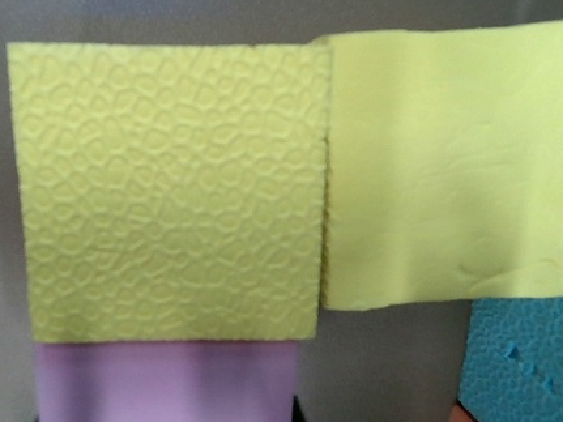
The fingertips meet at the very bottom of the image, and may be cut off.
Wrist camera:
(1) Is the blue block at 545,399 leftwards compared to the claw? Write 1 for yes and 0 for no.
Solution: 0
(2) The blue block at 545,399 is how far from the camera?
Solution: Around 5.4 inches
